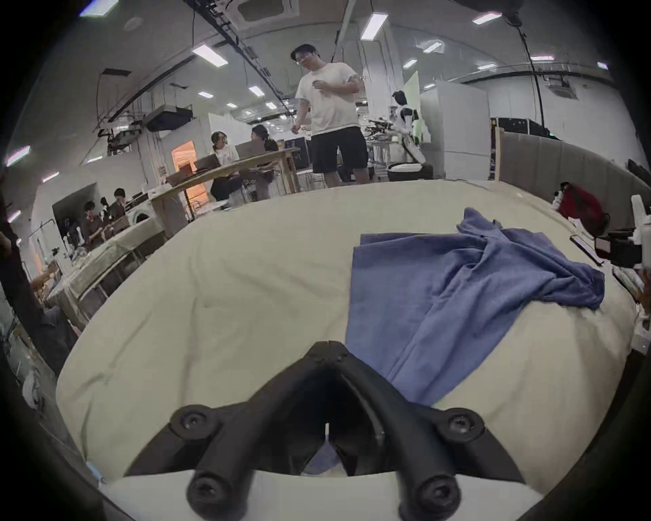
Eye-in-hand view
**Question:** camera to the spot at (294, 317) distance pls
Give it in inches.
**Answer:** 10.2 in

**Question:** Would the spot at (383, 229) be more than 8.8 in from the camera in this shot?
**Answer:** yes

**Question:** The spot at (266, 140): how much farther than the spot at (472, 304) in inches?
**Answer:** 66.0 in

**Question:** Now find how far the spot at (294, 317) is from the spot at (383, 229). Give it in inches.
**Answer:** 12.2 in

